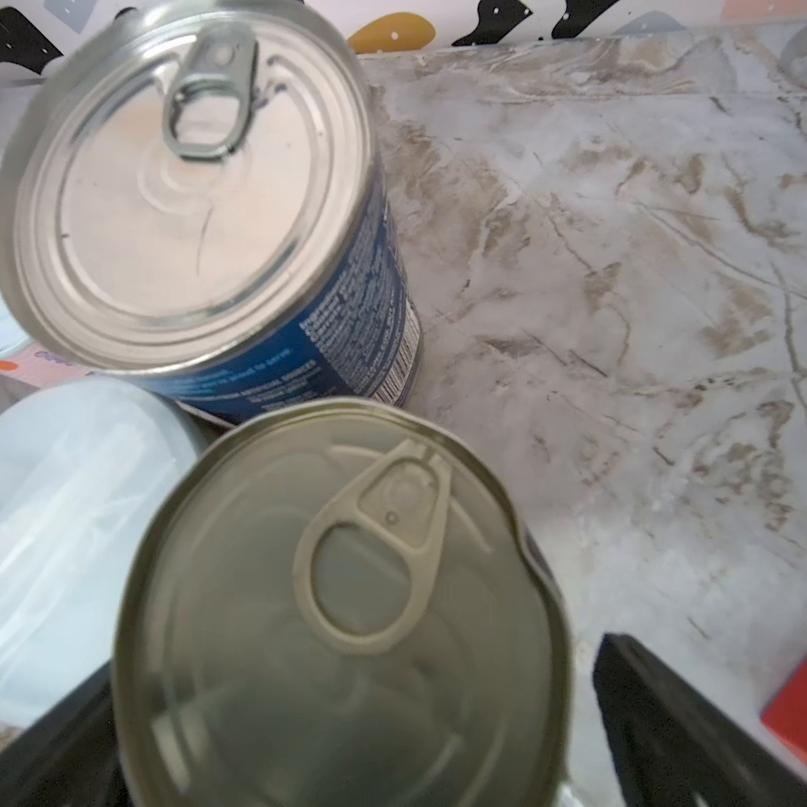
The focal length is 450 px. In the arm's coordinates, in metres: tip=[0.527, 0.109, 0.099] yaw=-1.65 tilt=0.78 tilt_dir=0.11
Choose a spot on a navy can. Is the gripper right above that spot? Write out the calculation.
Navy can: at (343, 608)
Spot straight below the gripper: (389, 659)
Error right in the picture ~ -0.002 m
Error up in the picture ~ 0.012 m
Picture right, in the arm's axes = (cos(yaw), sin(yaw)) = (cos(-1.65), sin(-1.65)) = (-0.079, -0.997)
Picture up, in the arm's axes = (-sin(yaw), cos(yaw)) = (0.997, -0.079)
Move = error right * picture right + error up * picture up = -0.002 * (-0.079, -0.997) + 0.012 * (0.997, -0.079) = (0.012, 0.001) m
Goal = tip + move = (0.527, 0.109) + (0.012, 0.001) = (0.539, 0.110) m
Distance to move = sqrt(0.012**2 + 0.001**2) = 0.012 m
Lined up (within 0.02 m)? 0.012 < 0.02, so yes
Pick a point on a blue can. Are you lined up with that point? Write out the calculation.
Blue can: at (197, 187)
Spot straight below the gripper: (389, 659)
Error right in the picture ~ -0.036 m
Error up in the picture ~ 0.089 m
Picture right, in the arm's axes = (cos(yaw), sin(yaw)) = (cos(-1.65), sin(-1.65)) = (-0.079, -0.997)
Picture up, in the arm's axes = (-sin(yaw), cos(yaw)) = (0.997, -0.079)
Move = error right * picture right + error up * picture up = -0.036 * (-0.079, -0.997) + 0.089 * (0.997, -0.079) = (0.092, 0.029) m
Goal = tip + move = (0.527, 0.109) + (0.092, 0.029) = (0.619, 0.138) m
Distance to move = sqrt(0.092**2 + 0.029**2) = 0.096 m
Lined up (within 0.02 m)? 0.096 >= 0.02, so no
